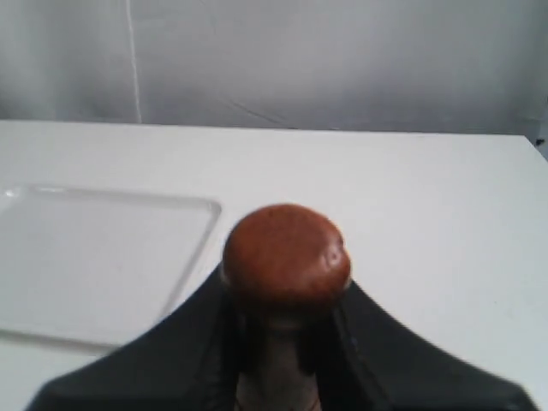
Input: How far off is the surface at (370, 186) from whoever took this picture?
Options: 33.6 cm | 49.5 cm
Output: 49.5 cm
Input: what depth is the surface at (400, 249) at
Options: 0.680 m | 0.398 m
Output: 0.398 m
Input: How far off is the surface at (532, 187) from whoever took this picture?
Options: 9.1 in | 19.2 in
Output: 19.2 in
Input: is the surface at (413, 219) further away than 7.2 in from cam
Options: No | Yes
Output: Yes
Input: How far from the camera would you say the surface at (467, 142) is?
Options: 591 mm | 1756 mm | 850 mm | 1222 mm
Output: 591 mm
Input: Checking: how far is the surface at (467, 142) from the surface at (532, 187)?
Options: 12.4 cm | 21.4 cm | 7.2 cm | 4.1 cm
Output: 12.4 cm
